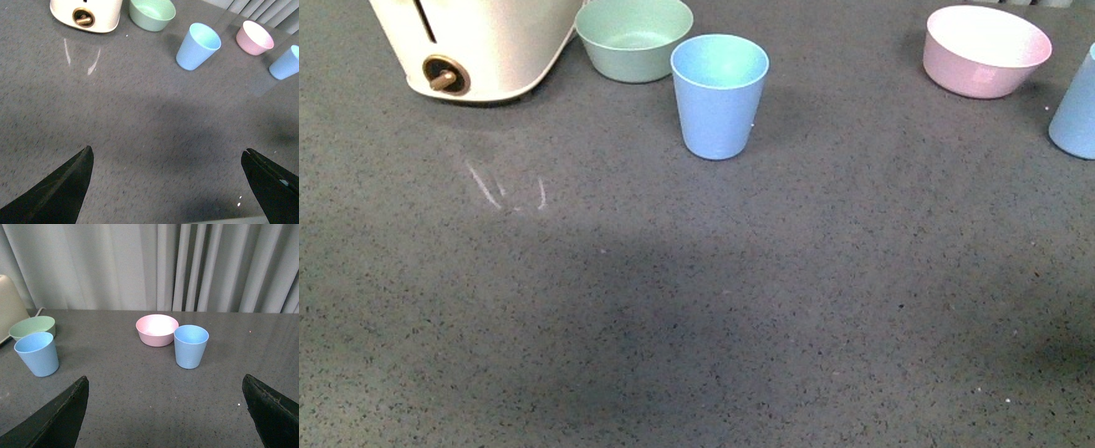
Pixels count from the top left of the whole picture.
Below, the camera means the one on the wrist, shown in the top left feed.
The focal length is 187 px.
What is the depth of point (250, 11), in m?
0.718
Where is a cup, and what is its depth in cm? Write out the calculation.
Pixel: (285, 62)
Endpoints: (280, 56), (296, 72)
Span in pixels = √((296 − 280)² + (72 − 56)²) = 23 px
Actual span ≈ 6.3 cm
Depth = focal length × actual span ÷ span in pixels = 187 × 6.3 ÷ 23 = 51.2 cm
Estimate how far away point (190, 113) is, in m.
0.377
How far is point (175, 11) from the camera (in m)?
0.451
